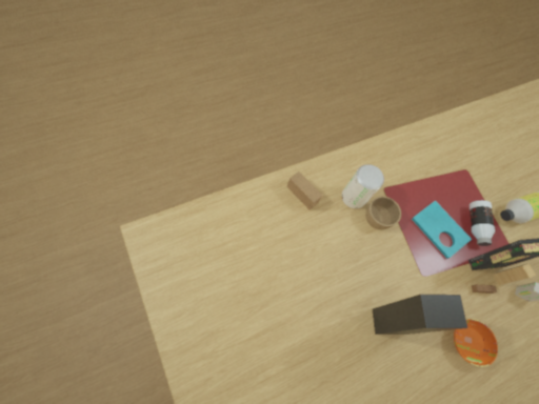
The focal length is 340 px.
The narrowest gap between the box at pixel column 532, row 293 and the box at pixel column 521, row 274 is 3 centimeters.
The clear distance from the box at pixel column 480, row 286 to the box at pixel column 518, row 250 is 4 centimeters.
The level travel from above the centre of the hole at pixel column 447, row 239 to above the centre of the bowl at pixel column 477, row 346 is 24 centimeters.
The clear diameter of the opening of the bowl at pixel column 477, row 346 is 9 centimeters.
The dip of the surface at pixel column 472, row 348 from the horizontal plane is 0 degrees.
